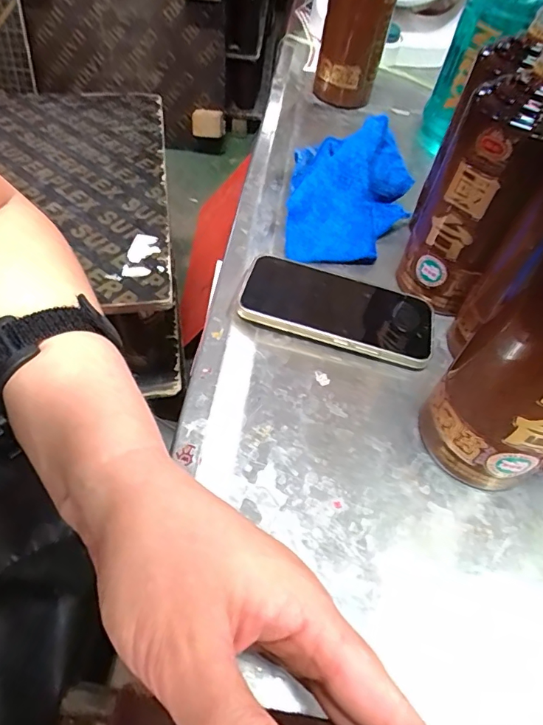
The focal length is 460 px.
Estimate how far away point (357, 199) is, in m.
0.44
